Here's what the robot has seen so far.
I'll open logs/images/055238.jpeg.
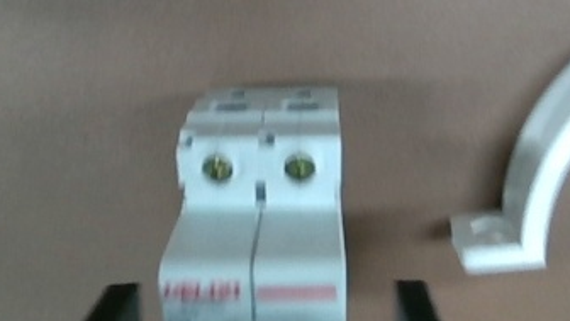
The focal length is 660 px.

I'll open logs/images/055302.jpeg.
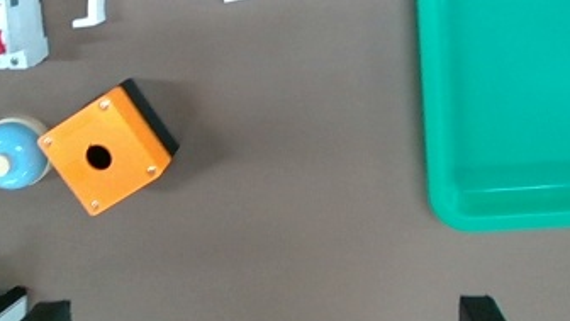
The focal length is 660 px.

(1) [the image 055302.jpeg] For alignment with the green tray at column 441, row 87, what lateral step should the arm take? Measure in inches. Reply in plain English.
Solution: Around 5 inches right.
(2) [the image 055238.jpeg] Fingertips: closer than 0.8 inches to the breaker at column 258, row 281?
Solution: nope
